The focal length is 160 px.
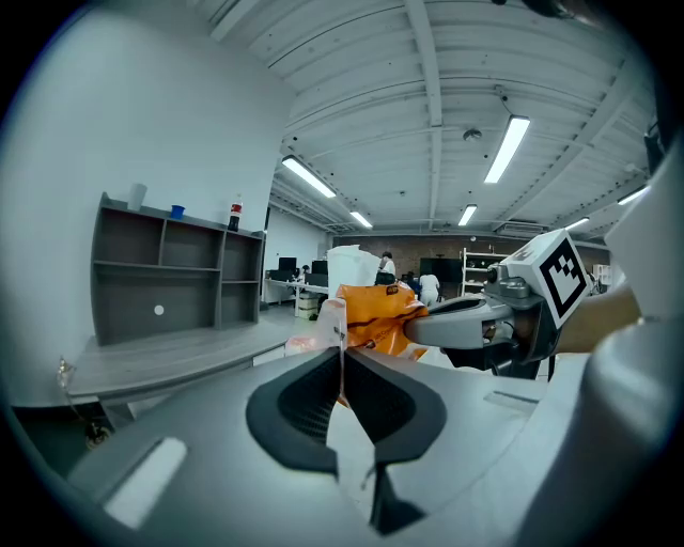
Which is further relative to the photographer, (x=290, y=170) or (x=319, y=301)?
(x=319, y=301)

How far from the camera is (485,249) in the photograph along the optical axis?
374.8cm

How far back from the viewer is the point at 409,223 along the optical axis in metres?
4.589

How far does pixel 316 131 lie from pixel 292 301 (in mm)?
4215

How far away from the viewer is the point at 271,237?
159.52 inches

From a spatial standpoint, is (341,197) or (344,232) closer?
(341,197)

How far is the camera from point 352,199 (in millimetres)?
3719

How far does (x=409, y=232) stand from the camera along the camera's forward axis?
4700 millimetres

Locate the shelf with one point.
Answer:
(176, 278)

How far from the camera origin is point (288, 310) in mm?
3828

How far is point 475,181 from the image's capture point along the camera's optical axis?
7.077ft

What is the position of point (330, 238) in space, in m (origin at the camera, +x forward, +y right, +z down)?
(5.694, -0.398, -1.137)

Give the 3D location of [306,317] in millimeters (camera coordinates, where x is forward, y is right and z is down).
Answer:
(3378, -775, 1033)

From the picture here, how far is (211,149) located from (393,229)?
492.8 centimetres

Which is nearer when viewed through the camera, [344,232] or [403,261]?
[403,261]

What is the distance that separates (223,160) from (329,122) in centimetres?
151.9

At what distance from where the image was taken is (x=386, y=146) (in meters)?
1.909

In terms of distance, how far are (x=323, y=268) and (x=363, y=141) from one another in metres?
2.298
